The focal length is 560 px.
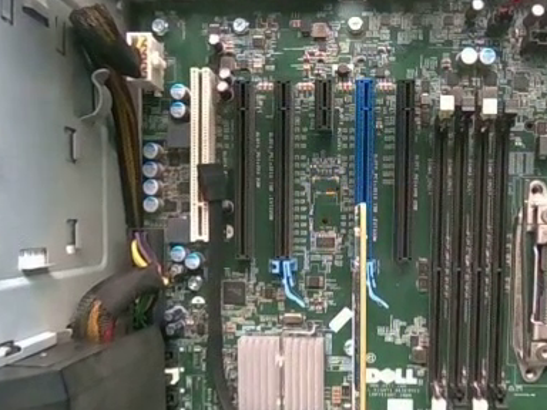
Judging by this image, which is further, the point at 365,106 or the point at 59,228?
the point at 365,106

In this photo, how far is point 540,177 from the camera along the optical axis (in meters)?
0.277

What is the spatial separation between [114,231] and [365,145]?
0.133 metres

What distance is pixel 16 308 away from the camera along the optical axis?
203mm

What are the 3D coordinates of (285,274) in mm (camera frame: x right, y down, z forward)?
(6, 35, 283)

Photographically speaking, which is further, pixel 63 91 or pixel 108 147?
pixel 108 147

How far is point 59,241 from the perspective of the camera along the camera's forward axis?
23.7 cm

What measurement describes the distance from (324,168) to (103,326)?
13.2cm

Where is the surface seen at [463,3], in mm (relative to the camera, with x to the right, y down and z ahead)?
(97, -102, 287)

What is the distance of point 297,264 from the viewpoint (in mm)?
293

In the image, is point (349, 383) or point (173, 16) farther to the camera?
point (173, 16)

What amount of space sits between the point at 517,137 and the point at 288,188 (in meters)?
0.120

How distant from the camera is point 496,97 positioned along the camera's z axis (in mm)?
275

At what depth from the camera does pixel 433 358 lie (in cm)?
27.9

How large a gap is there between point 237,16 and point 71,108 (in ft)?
0.334

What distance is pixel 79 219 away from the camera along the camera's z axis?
0.254 m

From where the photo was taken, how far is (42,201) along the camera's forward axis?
0.225 meters

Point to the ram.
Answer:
(362, 340)
